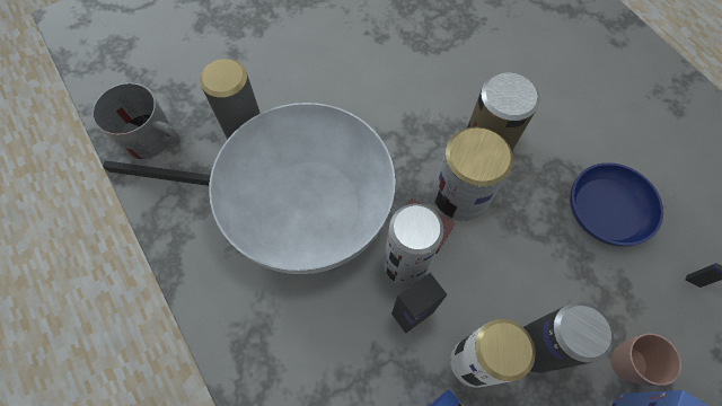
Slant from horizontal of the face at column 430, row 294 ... 0°
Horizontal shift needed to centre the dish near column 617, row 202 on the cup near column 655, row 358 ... 0.189 m
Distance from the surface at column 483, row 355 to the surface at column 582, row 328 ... 0.094 m
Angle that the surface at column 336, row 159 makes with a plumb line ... 51°
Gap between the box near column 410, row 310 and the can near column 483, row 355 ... 0.043 m
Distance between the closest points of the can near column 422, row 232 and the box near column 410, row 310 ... 0.012 m
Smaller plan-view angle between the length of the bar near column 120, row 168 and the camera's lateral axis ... 8°
